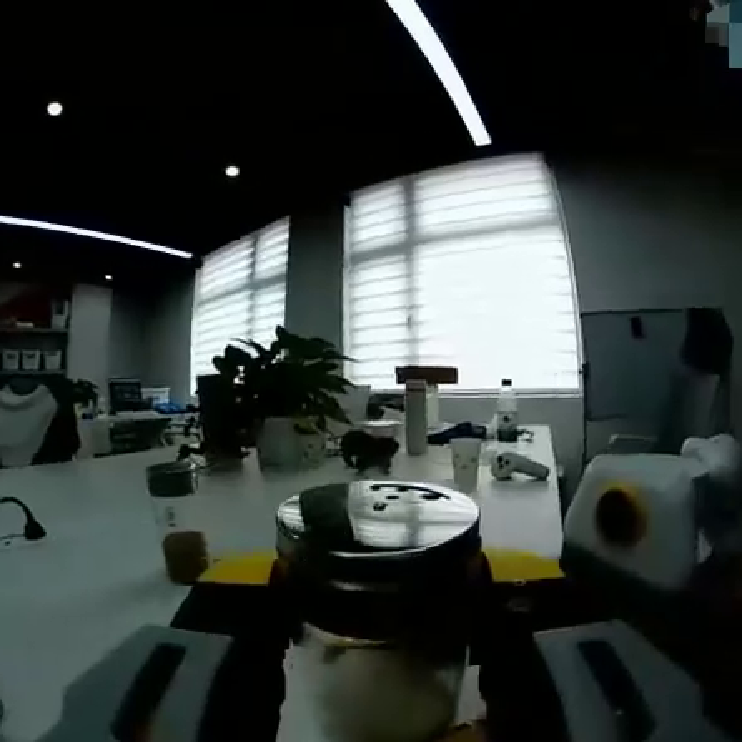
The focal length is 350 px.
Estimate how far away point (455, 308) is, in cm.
229.4
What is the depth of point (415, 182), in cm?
238.6
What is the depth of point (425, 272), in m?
2.390
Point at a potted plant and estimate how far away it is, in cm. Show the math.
Pixel: (290, 381)
Edges: (271, 344), (323, 454)
Span in the image = √((323 − 271)² + (454 − 344)²) = 122 px
True span ≈ 31.7 cm
Distance from the camera = focal length × true span ÷ span in the image = 350 × 31.7 ÷ 122 = 90.9 cm
